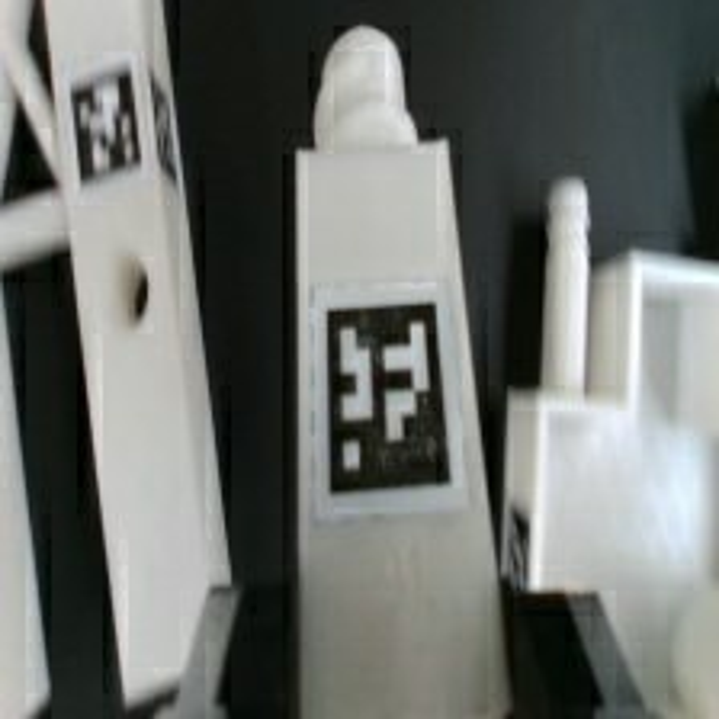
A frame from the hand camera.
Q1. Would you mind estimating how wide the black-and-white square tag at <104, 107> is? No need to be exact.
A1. 0.02m.

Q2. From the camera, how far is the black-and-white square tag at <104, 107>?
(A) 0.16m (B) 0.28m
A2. (A) 0.16m

